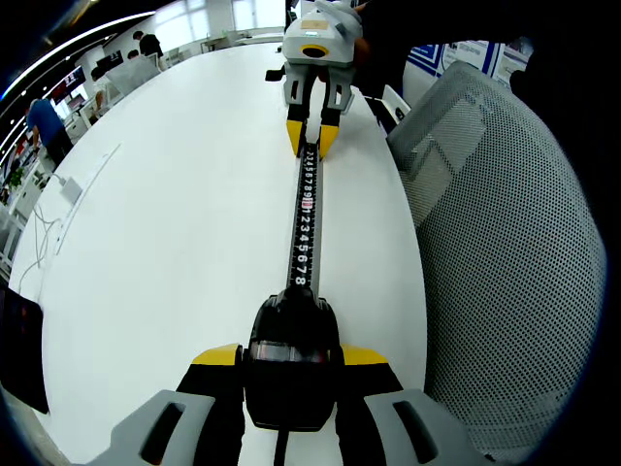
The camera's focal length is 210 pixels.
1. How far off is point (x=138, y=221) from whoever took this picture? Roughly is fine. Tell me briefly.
From the viewpoint of this photo, point (x=138, y=221) is 20 centimetres away.
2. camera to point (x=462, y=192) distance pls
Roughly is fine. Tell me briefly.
Looking through the camera, point (x=462, y=192) is about 18 centimetres away.
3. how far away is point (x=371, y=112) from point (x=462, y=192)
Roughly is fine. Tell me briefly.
Measured point to point, point (x=462, y=192) and point (x=371, y=112) are 27 centimetres apart.
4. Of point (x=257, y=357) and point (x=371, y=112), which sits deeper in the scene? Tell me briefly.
Depth comparison of point (x=257, y=357) and point (x=371, y=112): the farther is point (x=371, y=112).
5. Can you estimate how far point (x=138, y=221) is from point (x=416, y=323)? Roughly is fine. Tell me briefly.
Taking depth into account, point (x=416, y=323) and point (x=138, y=221) are 34 centimetres apart.
